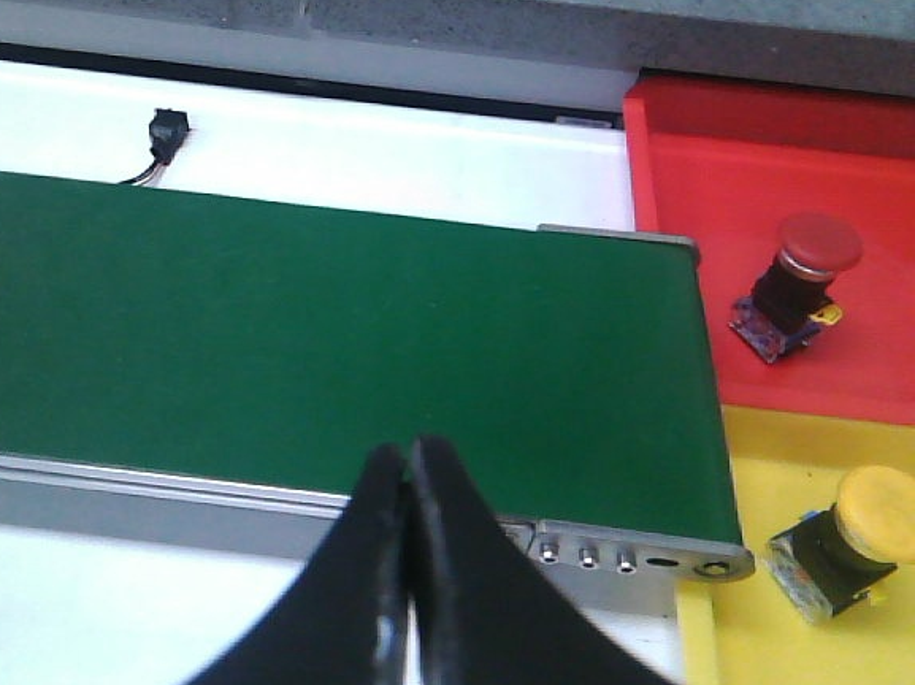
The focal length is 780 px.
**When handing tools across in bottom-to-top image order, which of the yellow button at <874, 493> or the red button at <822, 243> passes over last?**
the red button

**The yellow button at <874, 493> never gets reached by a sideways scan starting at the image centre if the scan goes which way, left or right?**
left

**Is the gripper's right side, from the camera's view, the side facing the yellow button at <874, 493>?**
yes

